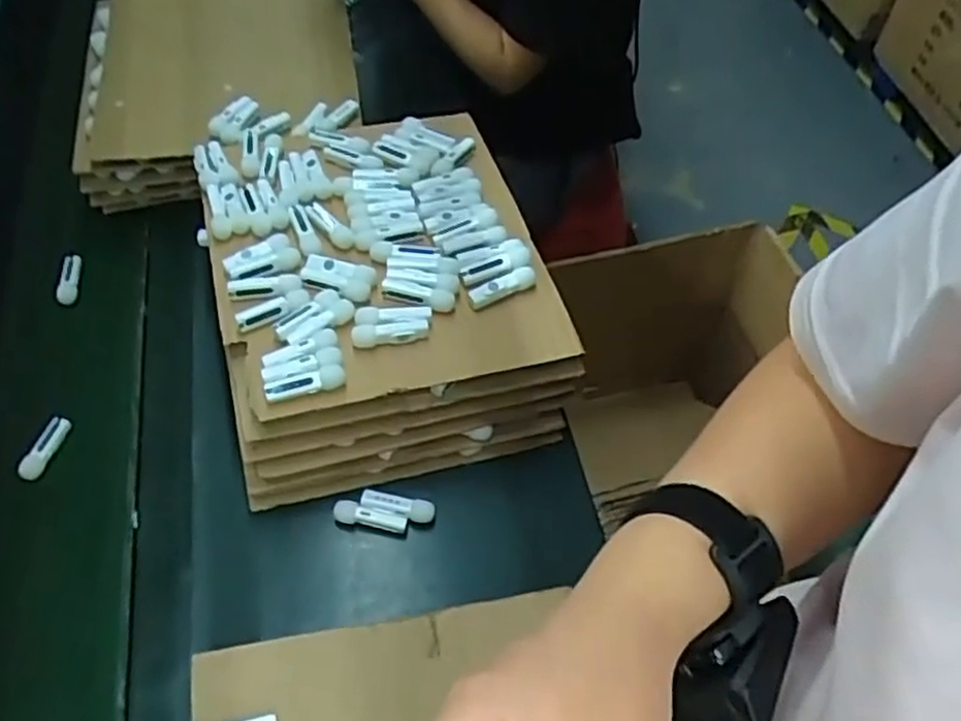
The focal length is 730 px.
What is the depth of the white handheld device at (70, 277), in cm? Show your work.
Edge pixels: (73, 254), (65, 306)
True span ≈ 5.9 cm
Apparent span = √((73 - 65)² + (306 - 254)²) = 53 px
Depth = focal length × true span / apparent span = 730 × 5.9 / 53 = 81.3 cm
